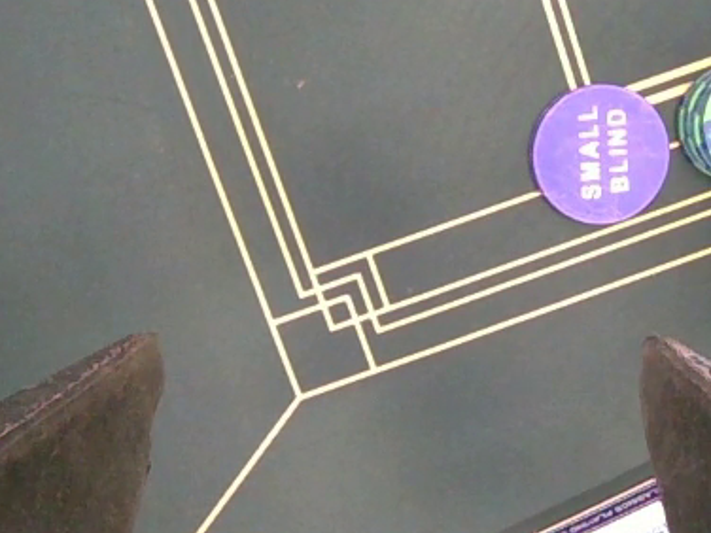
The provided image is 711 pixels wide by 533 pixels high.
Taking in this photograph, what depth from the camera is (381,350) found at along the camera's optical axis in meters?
0.284

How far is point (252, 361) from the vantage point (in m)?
0.286

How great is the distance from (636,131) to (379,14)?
3.73 inches

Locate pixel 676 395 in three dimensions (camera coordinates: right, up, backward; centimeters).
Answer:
(5.0, -2.0, -12.2)

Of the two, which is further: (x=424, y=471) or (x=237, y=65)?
(x=424, y=471)

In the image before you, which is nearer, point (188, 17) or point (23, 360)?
point (188, 17)

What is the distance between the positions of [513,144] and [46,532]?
200 mm

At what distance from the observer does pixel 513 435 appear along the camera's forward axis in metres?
0.288

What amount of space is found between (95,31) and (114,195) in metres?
0.053

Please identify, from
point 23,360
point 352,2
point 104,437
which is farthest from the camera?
point 23,360

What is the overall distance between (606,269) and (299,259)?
0.347 ft

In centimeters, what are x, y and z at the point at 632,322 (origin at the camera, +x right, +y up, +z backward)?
(9.8, -2.0, -28.0)

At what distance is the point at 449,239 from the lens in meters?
0.276

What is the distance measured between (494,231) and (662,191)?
0.198ft

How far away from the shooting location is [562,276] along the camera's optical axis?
27.8 centimetres

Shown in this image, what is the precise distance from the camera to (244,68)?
0.880 feet

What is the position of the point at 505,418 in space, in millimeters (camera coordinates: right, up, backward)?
(54, -54, -287)

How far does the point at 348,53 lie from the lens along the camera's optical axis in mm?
266

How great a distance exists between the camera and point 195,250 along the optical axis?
0.280 metres

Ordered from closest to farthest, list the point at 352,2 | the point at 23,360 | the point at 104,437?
the point at 104,437, the point at 352,2, the point at 23,360

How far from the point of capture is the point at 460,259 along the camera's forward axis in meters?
0.278

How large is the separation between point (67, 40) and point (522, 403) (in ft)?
0.641

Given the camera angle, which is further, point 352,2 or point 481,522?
point 481,522
